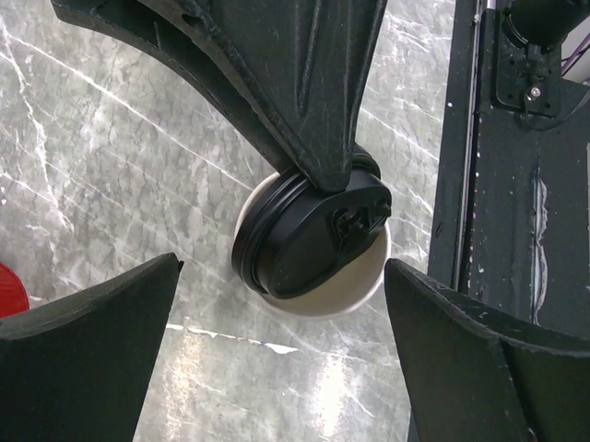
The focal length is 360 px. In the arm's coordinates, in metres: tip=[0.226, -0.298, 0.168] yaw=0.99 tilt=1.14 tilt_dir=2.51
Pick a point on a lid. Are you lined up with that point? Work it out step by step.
Lid: pixel (309, 244)
Spot straight below the gripper: (278, 268)
Offset right in the picture ≈ 0.013 m
Offset up in the picture ≈ 0.011 m
Picture right, in the arm's axes = (cos(yaw), sin(yaw)) = (cos(0.99), sin(0.99)) = (0.549, 0.836)
Picture up, in the arm's axes = (-sin(yaw), cos(yaw)) = (-0.836, 0.549)
Move = offset right × picture right + offset up × picture up = 0.013 × (0.549, 0.836) + 0.011 × (-0.836, 0.549) = (-0.002, 0.017) m
Target = tip + move = (0.226, -0.298) + (-0.002, 0.017) = (0.224, -0.281) m
Distance to move = √((-0.002)² + 0.017²) = 0.017 m
Lined up (within 0.02 m)? 0.017 < 0.02, so yes
